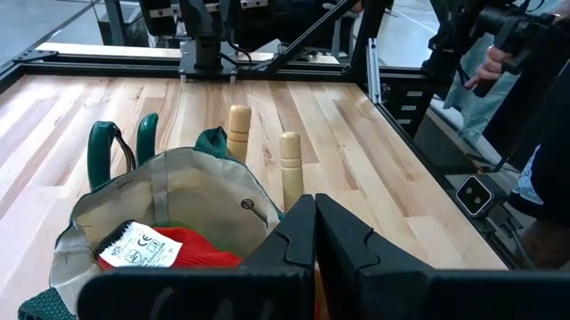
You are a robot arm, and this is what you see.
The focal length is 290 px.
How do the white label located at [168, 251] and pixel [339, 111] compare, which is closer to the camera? The white label located at [168, 251].
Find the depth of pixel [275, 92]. 645 mm.
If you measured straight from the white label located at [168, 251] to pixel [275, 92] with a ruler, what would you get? 536 mm.
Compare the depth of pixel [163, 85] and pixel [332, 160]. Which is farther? Pixel [163, 85].
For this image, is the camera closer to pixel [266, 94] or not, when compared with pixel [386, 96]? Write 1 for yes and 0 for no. 1
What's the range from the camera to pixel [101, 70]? 616 mm.
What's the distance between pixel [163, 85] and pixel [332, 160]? 401 mm.
